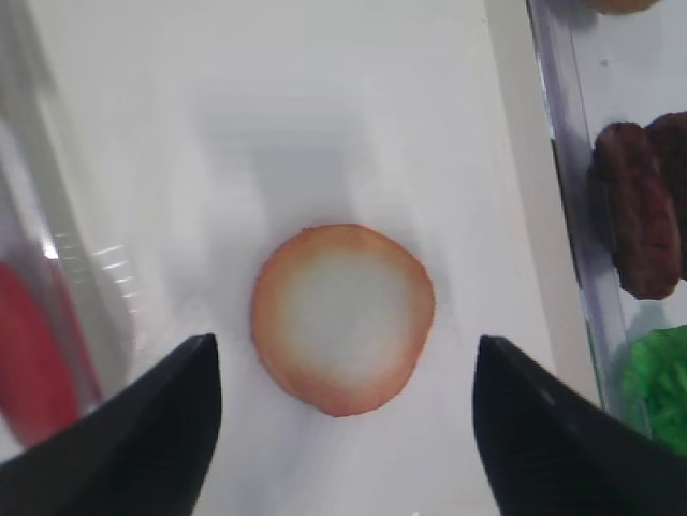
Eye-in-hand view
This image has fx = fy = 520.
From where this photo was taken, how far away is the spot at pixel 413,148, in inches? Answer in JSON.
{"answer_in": 11.1}
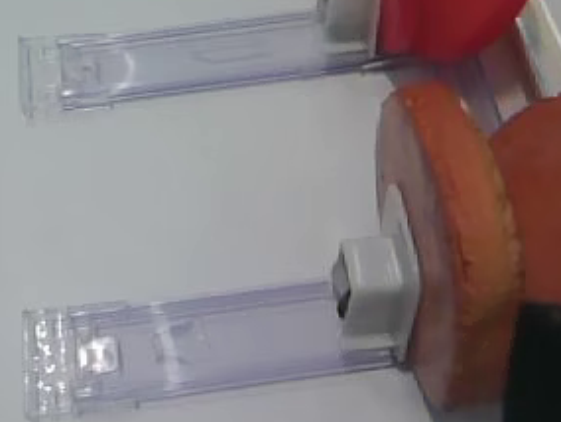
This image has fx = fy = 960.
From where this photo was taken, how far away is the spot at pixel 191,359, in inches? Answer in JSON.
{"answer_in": 13.5}
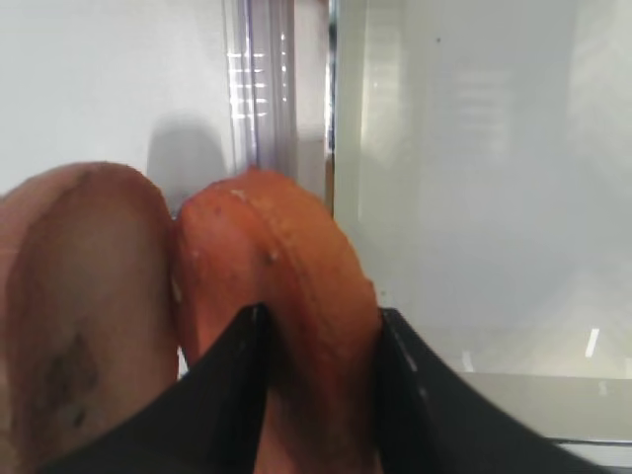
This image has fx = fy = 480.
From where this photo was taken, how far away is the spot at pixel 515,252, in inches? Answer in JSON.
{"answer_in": 6.8}
